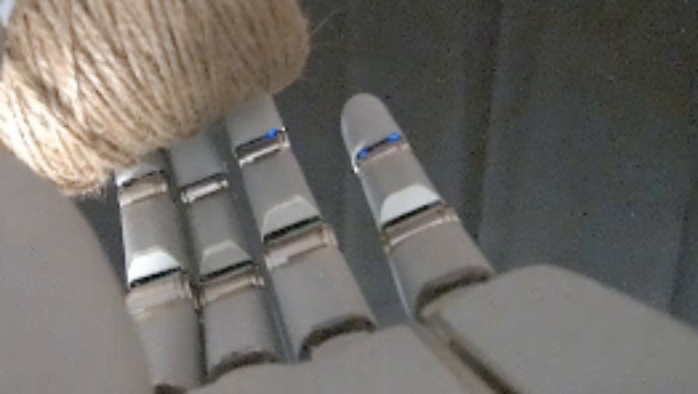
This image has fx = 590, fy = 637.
the depth at the surface at (x=89, y=17)?
Answer:
10.7 cm.
Distance of the surface at (x=654, y=185) from the lens?
Answer:
43.0 cm.
Give an estimate of the distance between the surface at (x=488, y=25) and the surface at (x=89, y=17).
Answer:
38.4 cm.
Does the surface at (x=512, y=102) sit beyond the 110 cm mark from the camera?
Answer:
No.
The surface at (x=379, y=57) — depth?
Answer:
47.2 cm.
How far away does the surface at (x=302, y=272) sit from the point where this was shot?
Answer:
11.5 cm.
Which of the surface at (x=488, y=25) and the surface at (x=214, y=272) is at the greater distance from the camera?
Answer:
The surface at (x=488, y=25).
